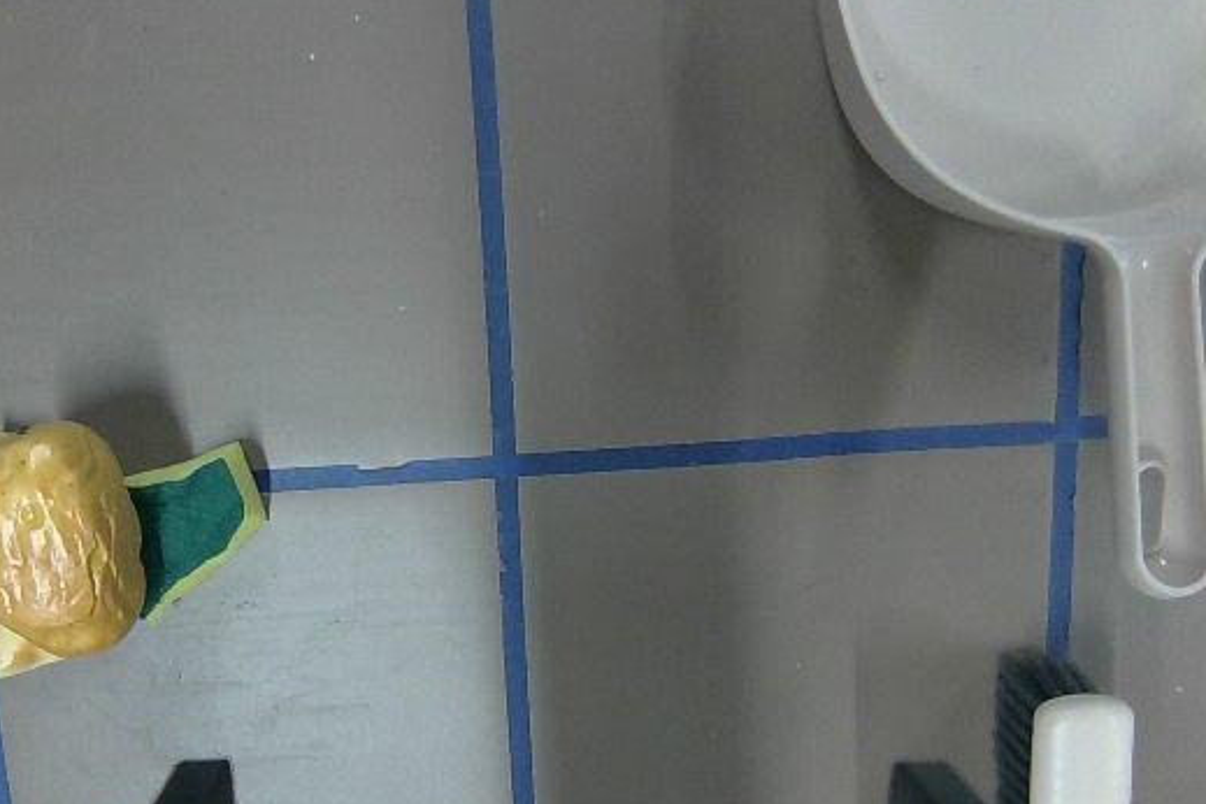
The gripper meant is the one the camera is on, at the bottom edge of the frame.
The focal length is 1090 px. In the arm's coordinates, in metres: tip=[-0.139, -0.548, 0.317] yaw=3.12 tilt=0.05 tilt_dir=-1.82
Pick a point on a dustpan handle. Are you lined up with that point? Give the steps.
Dustpan handle: at (1151, 280)
Spot straight below the gripper: (516, 503)
Gap right in the image ~ 0.223 m
Gap up in the image ~ 0.087 m
Image right, in the arm's axes = (cos(yaw), sin(yaw)) = (cos(3.12), sin(3.12)) = (-1.000, 0.022)
Image up, in the arm's axes = (-sin(yaw), cos(yaw)) = (-0.022, -1.000)
Move = gap right * image right + gap up * image up = 0.223 * (-1.000, 0.022) + 0.087 * (-0.022, -1.000) = (-0.225, -0.082) m
New position = tip + move = (-0.139, -0.548) + (-0.225, -0.082) = (-0.364, -0.630) m
Length of the move = sqrt((-0.225)**2 + (-0.082)**2) = 0.239 m
Lined up (within 0.02 m)? 0.239 >= 0.02, so no
